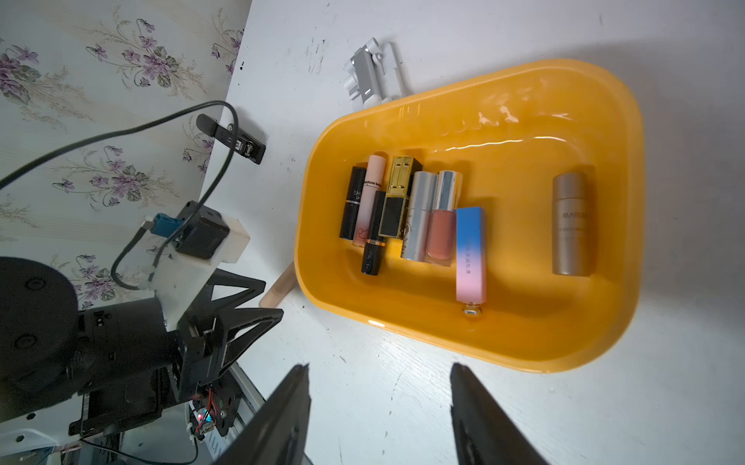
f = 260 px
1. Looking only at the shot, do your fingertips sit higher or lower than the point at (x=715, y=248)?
lower
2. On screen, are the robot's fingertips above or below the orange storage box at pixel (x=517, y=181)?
below
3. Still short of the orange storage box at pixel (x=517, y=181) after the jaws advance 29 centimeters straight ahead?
no
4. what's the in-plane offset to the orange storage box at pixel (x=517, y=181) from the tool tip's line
right by 11.1 centimeters, up by 2.8 centimeters
